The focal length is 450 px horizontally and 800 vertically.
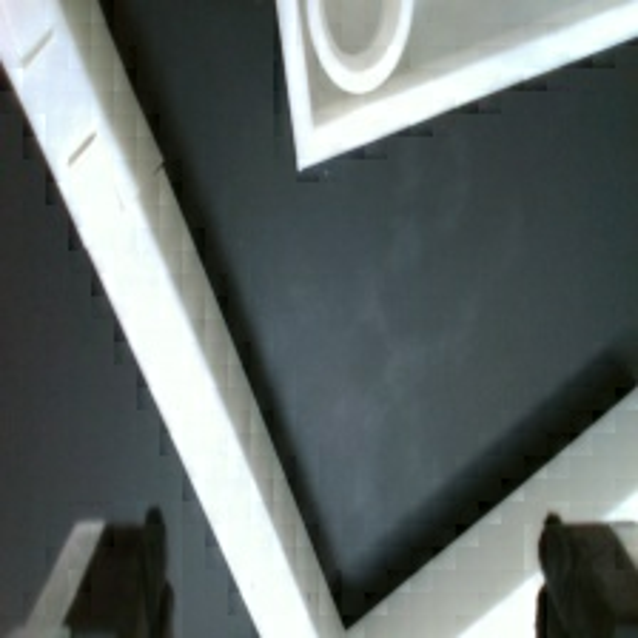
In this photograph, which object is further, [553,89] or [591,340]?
[591,340]

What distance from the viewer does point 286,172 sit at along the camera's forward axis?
175 millimetres

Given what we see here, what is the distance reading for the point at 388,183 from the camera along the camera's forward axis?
0.582ft

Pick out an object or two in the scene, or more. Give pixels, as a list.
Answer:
- round ring [365, 35]

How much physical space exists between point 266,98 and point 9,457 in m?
0.140

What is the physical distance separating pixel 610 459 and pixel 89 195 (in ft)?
0.690

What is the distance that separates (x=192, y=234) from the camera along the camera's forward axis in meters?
0.178

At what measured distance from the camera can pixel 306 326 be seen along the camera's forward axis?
18.8 cm

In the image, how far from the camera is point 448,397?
19.9 centimetres

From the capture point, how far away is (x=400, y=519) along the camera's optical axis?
21.1 centimetres

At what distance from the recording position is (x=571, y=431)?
8.14 inches

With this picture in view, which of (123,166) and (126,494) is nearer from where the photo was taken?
(123,166)

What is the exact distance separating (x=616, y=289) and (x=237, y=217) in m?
0.161

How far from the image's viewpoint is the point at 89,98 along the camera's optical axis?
0.453 ft

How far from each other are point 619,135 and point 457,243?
67 mm

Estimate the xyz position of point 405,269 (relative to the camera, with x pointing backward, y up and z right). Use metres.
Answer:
(-0.185, 0.010, 0.034)

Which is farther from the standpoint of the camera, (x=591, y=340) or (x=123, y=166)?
(x=591, y=340)

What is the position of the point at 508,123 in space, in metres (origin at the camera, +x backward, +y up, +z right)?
(-0.175, 0.042, 0.072)
